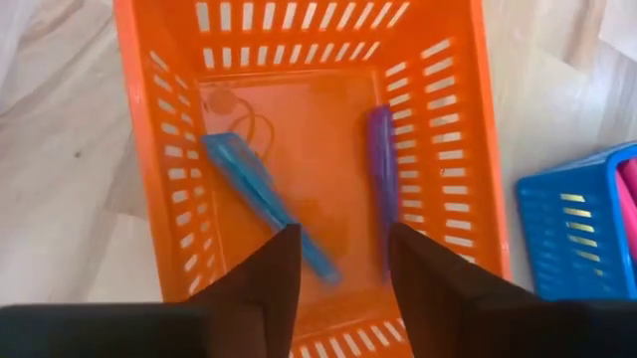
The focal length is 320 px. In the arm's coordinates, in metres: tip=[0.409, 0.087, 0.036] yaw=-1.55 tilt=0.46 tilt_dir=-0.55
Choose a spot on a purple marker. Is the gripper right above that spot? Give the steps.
Purple marker: at (381, 179)
Going straight down, the gripper lands at: (316, 221)
Error right in the picture: about 0.031 m
Error up in the picture: about 0.019 m
Picture right, in the arm's axes = (cos(yaw), sin(yaw)) = (cos(-1.55), sin(-1.55)) = (0.021, -1.000)
Picture up, in the arm's axes = (-sin(yaw), cos(yaw)) = (1.000, 0.021)
Move = error right * picture right + error up * picture up = 0.031 * (0.021, -1.000) + 0.019 * (1.000, 0.021) = (0.020, -0.031) m
New position = tip + move = (0.409, 0.087) + (0.020, -0.031) = (0.429, 0.056) m
Distance to move = sqrt(0.020^2 + (-0.031)^2) = 0.037 m
Lined up (within 0.02 m)? 0.037 >= 0.02, so no
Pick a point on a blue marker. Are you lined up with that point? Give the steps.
Blue marker: at (265, 203)
Going straight down, the gripper lands at: (316, 221)
Error right in the picture: about -0.025 m
Error up in the picture: about 0.009 m
Picture right, in the arm's axes = (cos(yaw), sin(yaw)) = (cos(-1.55), sin(-1.55)) = (0.021, -1.000)
Picture up, in the arm's axes = (-sin(yaw), cos(yaw)) = (1.000, 0.021)
Move = error right * picture right + error up * picture up = -0.025 * (0.021, -1.000) + 0.009 * (1.000, 0.021) = (0.008, 0.025) m
New position = tip + move = (0.409, 0.087) + (0.008, 0.025) = (0.417, 0.112) m
Distance to move = sqrt(0.008^2 + 0.025^2) = 0.026 m
Lined up (within 0.02 m)? 0.026 >= 0.02, so no
